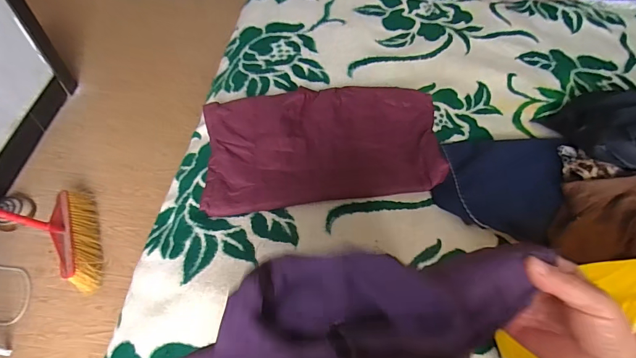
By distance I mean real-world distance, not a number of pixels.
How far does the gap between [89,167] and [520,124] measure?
4.922 ft

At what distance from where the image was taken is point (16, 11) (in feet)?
4.53

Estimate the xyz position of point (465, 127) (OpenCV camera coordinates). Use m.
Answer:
(0.380, -0.132, 0.996)

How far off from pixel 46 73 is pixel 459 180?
161.9 cm

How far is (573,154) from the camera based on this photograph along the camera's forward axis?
0.84 m

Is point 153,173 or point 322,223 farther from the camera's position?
point 153,173

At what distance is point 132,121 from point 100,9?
92.5cm

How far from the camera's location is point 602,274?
0.54 metres

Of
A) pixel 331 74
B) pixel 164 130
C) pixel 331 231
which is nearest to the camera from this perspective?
pixel 331 231

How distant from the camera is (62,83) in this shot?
5.362 ft

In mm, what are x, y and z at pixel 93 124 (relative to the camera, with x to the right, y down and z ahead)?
(-932, -227, 1612)

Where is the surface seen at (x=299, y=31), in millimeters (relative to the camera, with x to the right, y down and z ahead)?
(-57, -447, 1178)

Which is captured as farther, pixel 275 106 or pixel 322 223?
pixel 275 106

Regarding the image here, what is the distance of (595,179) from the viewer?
2.376 ft

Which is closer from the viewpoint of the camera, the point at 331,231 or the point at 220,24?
the point at 331,231

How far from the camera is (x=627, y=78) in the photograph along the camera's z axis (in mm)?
1122

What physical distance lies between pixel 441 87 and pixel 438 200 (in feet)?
1.23

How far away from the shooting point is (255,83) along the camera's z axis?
3.436ft

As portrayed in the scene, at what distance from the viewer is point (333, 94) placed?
0.96m

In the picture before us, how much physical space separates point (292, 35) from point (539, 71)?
0.72 metres

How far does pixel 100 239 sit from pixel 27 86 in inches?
26.59

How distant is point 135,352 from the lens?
0.69m

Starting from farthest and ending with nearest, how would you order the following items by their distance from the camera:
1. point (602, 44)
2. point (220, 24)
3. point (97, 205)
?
point (220, 24)
point (97, 205)
point (602, 44)
